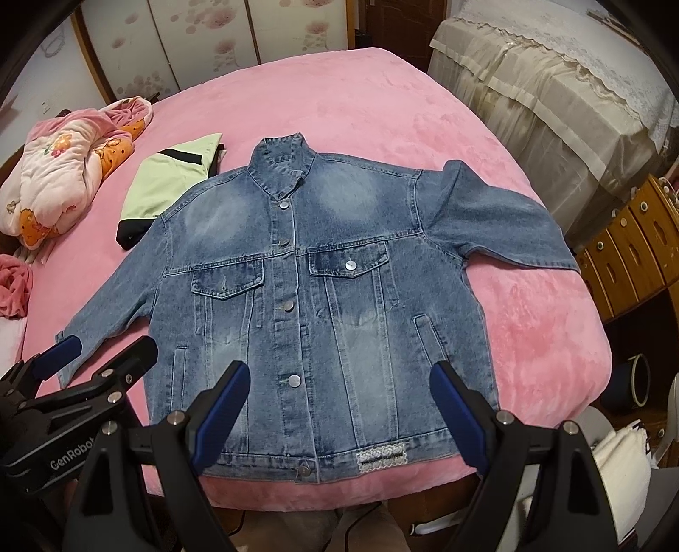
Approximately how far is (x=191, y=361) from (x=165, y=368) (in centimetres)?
5.5

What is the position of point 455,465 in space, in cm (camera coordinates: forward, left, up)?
(27.8, -16.3, -24.0)

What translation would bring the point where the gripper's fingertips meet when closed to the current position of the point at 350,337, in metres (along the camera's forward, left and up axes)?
(0.217, -0.014, -0.023)

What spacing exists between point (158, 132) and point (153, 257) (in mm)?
790

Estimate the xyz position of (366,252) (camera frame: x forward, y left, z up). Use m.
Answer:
(0.400, -0.042, 0.063)

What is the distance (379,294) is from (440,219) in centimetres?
17.3

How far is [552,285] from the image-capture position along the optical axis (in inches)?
13.80

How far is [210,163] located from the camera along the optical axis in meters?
0.495

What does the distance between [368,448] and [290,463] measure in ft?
0.338

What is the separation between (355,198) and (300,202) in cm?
10.1

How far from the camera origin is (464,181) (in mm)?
401

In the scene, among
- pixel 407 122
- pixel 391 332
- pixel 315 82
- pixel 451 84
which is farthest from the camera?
pixel 451 84

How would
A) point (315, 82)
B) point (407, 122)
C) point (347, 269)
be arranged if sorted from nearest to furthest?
point (347, 269), point (407, 122), point (315, 82)

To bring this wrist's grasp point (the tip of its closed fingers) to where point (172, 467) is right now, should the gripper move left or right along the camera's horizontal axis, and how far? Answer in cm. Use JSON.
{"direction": "left", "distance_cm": 5.3}

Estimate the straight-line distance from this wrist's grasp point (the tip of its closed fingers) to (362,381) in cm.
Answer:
20.9

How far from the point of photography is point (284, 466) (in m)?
0.278

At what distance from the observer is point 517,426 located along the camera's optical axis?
0.070 m

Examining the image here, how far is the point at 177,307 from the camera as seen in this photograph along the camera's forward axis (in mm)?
372

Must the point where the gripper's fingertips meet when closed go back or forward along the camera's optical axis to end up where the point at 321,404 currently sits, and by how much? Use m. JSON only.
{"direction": "forward", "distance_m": 0.179}

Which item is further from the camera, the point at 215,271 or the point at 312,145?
the point at 312,145

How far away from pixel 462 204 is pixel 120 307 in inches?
27.37

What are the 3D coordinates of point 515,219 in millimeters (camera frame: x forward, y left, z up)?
(407, -342, 144)

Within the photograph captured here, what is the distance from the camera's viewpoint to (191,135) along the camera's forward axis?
0.655 m

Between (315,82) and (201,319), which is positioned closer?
(201,319)

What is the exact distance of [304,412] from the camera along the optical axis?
0.303 m

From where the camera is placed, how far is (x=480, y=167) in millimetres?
472

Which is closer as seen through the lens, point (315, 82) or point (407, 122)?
point (407, 122)
